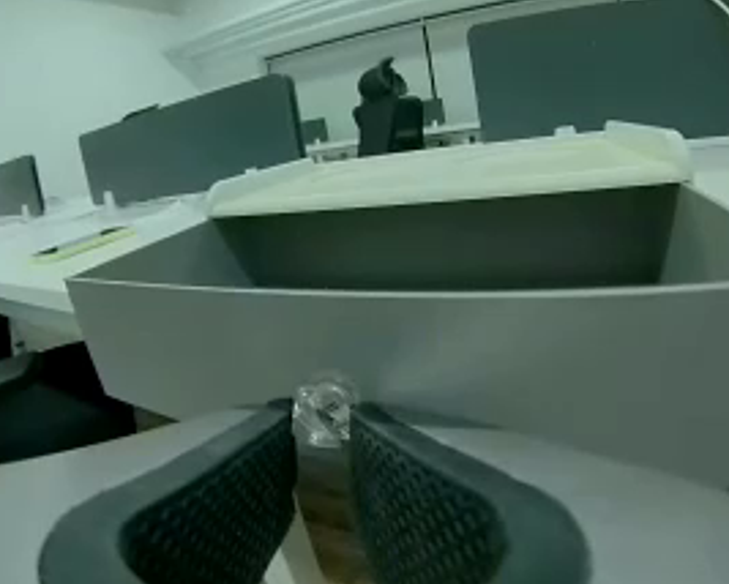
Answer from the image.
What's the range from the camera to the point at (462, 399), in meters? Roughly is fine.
0.11 m, roughly.
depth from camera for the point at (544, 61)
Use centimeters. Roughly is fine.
Approximately 56 cm.
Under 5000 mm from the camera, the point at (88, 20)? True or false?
true
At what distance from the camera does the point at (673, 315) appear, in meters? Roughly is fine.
Depth: 0.09 m.
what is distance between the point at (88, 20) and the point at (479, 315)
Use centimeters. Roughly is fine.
~420 cm
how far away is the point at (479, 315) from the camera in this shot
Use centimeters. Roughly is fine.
Roughly 10 cm from the viewpoint.
